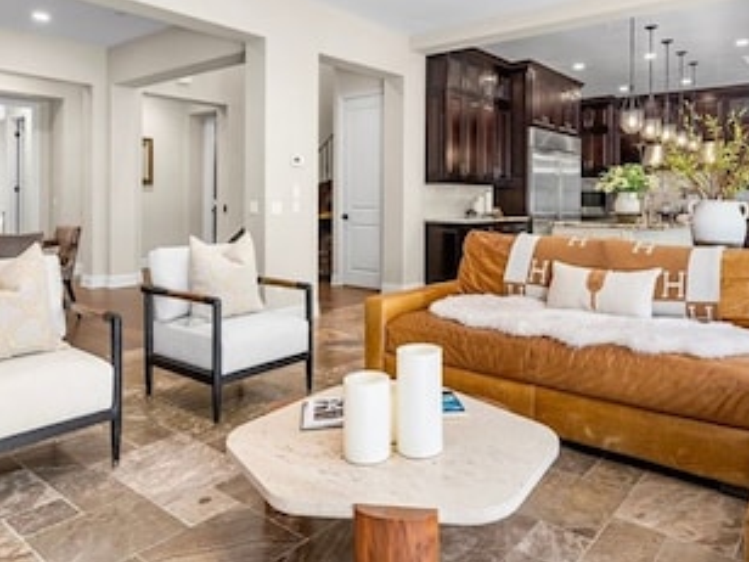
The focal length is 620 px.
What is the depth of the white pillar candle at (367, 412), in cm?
169.0
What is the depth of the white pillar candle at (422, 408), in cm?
173.8
